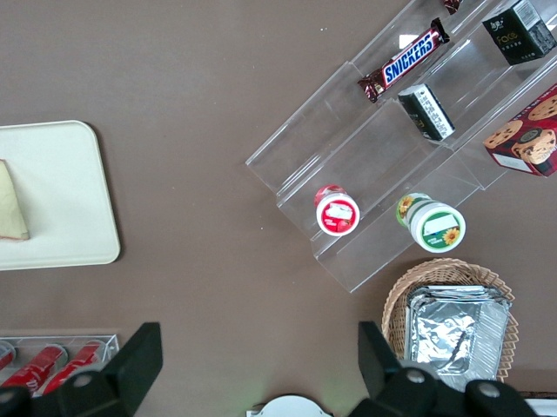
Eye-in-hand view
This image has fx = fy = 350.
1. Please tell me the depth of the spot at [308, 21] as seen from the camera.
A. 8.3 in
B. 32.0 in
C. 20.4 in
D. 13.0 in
C
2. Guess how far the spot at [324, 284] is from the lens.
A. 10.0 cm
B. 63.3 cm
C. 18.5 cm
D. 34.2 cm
B
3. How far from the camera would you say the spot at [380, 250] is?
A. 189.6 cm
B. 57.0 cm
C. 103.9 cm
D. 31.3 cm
B
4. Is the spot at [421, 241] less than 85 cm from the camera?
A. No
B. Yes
B
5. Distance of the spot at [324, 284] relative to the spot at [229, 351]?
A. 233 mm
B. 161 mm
A
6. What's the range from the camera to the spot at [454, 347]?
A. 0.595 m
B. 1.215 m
A
